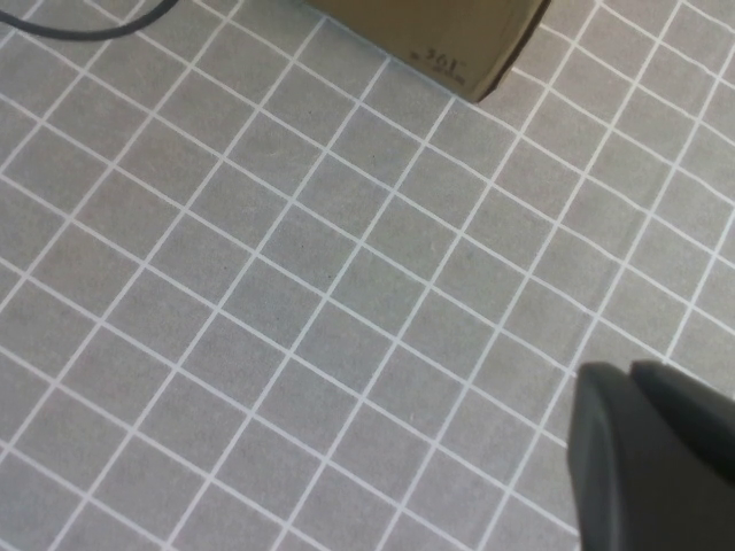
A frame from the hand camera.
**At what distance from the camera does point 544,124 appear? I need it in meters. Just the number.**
0.446

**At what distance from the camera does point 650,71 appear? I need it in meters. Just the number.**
0.468

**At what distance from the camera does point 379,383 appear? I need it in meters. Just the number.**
0.391

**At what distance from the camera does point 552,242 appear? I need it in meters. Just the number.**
0.427

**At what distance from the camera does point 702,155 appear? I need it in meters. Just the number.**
0.458

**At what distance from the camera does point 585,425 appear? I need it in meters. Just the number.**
0.113

